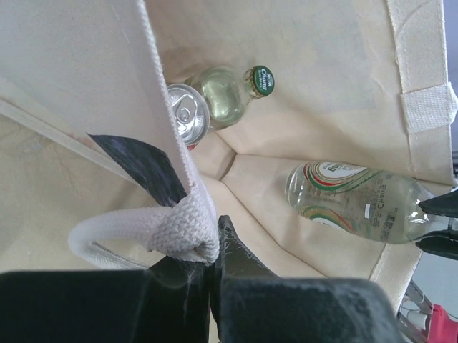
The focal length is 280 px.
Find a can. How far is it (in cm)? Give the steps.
Location: (189, 107)
Endpoints: (183, 84), (199, 140)
Span in the image = √((199 - 183)² + (140 - 84)²) = 58 px
Physical span ≈ 5.3 cm
Distance from the camera = focal length · physical span / span in the image = 280 · 5.3 / 58 = 25.6 cm
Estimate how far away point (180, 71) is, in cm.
33.6
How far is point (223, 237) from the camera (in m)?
0.108
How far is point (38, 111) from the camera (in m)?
0.273
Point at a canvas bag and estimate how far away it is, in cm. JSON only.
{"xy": [358, 67], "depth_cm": 24.3}
